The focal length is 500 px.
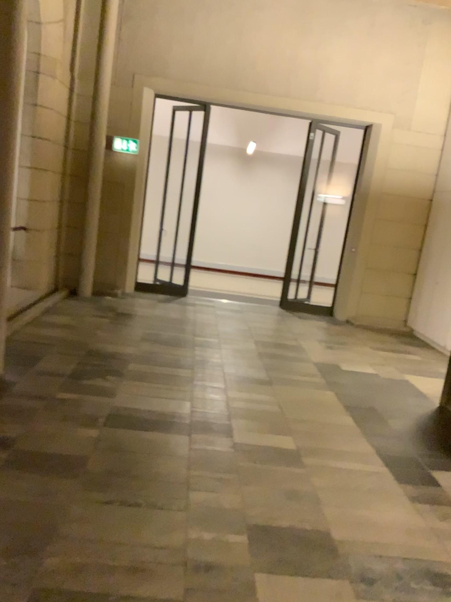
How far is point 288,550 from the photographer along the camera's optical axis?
8.03 feet

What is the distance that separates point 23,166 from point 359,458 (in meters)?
3.36

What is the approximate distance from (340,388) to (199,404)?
1569 millimetres

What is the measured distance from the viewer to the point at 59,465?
285 centimetres

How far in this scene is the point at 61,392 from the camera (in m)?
3.84

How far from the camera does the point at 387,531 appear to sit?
2715 mm

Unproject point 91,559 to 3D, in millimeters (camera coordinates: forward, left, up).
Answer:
(2184, 577, -1148)

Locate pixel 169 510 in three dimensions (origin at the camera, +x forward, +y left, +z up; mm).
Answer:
(2604, 287, -1114)

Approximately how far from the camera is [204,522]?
2.55 m

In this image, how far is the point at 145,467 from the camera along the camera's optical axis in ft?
9.71

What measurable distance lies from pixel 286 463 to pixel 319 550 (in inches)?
32.3

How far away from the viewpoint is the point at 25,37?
3.72 meters

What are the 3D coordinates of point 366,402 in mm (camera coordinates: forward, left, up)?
(4602, -1295, -983)

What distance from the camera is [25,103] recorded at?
3.92 metres

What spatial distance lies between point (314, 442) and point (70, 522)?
187cm

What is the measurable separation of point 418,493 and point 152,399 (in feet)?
6.54

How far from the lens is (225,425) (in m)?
3.69
